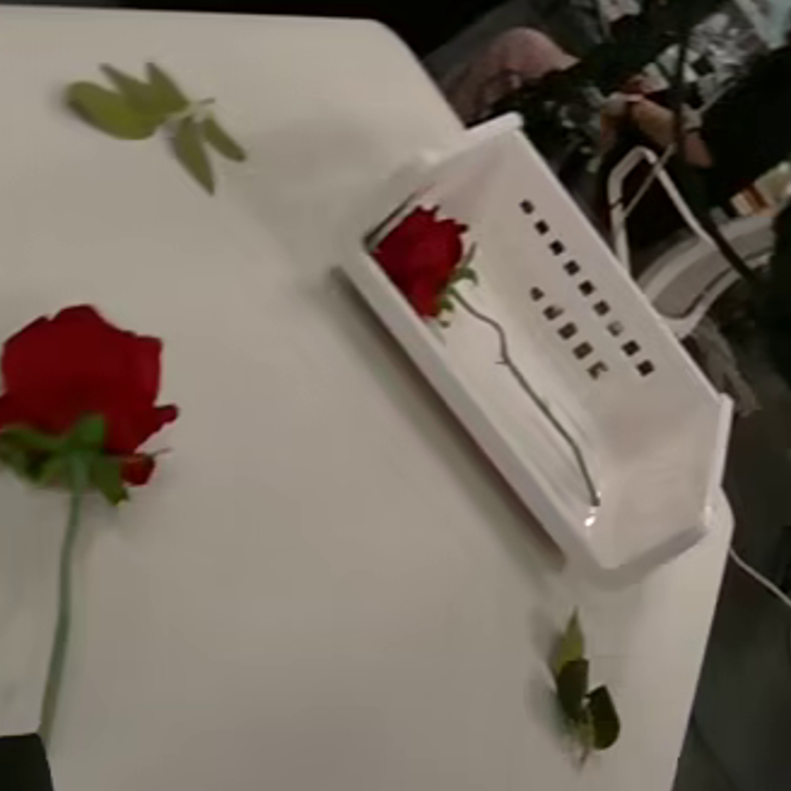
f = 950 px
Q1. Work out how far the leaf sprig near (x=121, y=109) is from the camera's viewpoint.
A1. 65.4 cm.

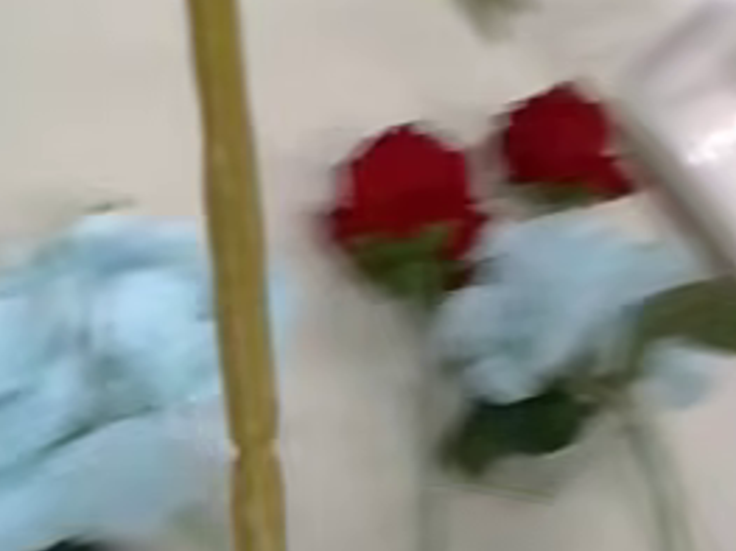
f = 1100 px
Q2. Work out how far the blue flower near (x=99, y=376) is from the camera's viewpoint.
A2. 35.1 cm.

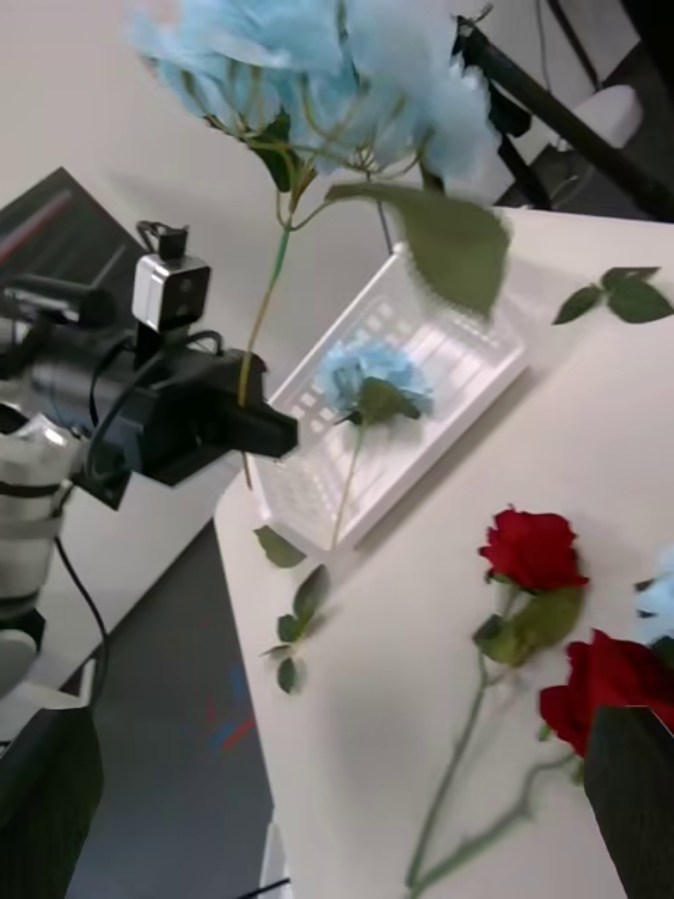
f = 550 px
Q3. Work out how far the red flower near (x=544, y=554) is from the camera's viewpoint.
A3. 43.5 cm.

